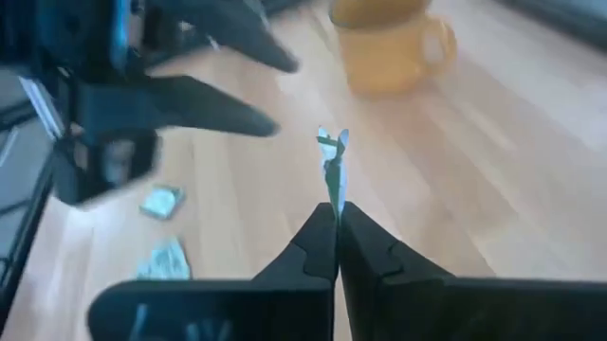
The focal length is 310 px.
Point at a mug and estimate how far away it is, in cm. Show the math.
Position in the image: (384, 45)
Edges: (341, 49), (455, 42)
Span in the image = sqrt((455 - 341)^2 + (49 - 42)^2) = 114 px
Real span ≈ 12.1 cm
Distance = focal length * real span / span in the image = 310 * 12.1 / 114 = 32.9 cm
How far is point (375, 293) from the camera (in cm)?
6.3
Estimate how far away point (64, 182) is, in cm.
15.1
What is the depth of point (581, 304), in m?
0.034
